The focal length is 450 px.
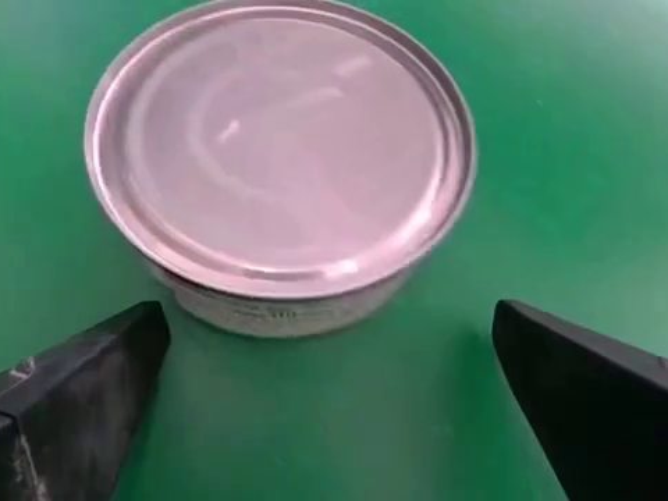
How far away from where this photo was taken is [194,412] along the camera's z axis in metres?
0.10

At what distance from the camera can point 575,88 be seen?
0.17 m

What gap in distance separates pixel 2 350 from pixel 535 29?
207 millimetres

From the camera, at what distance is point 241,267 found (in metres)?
0.08

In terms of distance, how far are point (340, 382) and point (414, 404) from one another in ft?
0.06

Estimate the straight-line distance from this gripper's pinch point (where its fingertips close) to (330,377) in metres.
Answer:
0.01

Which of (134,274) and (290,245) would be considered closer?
(290,245)

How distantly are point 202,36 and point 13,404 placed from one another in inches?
3.31

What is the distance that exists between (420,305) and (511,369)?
0.093 feet

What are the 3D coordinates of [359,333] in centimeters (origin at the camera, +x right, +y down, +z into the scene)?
(0.6, 2.1, 11.9)

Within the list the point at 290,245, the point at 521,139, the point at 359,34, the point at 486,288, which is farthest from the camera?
the point at 521,139

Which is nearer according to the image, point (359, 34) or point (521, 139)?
point (359, 34)

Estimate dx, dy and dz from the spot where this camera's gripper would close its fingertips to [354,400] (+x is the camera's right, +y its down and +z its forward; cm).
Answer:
(0.4, 1.8, 0.2)

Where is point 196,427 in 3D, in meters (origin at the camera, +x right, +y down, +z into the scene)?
(-0.032, 0.041, 0.103)

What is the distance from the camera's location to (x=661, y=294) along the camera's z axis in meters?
0.13

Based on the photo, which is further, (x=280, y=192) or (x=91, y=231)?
(x=91, y=231)

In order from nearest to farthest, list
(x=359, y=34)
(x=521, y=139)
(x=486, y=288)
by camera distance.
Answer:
(x=359, y=34) < (x=486, y=288) < (x=521, y=139)

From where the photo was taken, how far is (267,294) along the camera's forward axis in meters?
0.08

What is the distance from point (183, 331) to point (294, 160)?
0.171 ft

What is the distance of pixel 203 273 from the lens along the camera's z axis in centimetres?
8.3

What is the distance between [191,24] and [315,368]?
0.286 ft

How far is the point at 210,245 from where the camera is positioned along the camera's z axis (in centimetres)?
8.5

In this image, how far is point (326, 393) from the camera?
4.37 inches

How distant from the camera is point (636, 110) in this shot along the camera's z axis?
165 millimetres

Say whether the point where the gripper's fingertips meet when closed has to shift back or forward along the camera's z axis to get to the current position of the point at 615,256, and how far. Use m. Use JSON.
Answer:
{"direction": "forward", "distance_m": 0.028}

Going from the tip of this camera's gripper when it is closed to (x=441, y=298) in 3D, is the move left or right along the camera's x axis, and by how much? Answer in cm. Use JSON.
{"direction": "right", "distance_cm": 2.8}

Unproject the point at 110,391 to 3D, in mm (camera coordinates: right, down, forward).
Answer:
(-40, 25, 77)
